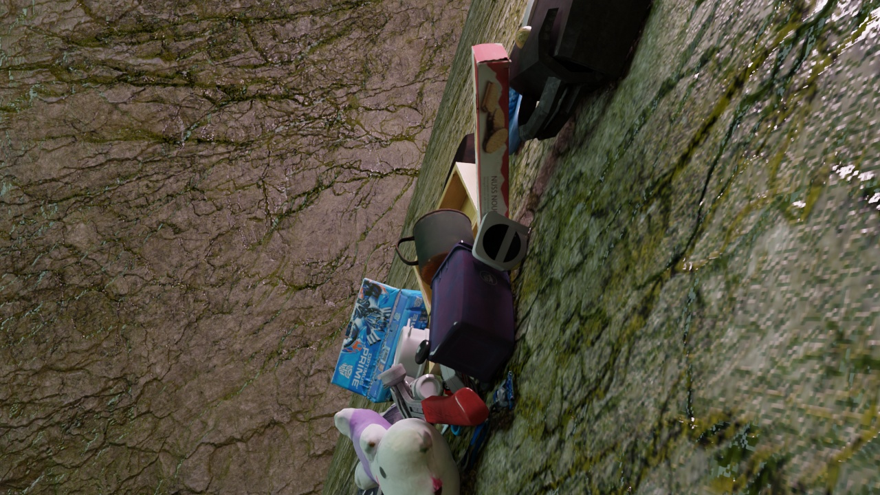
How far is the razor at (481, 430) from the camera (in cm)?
68.3
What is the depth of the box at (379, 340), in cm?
131.3
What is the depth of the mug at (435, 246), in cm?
87.2
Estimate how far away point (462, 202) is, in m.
0.983
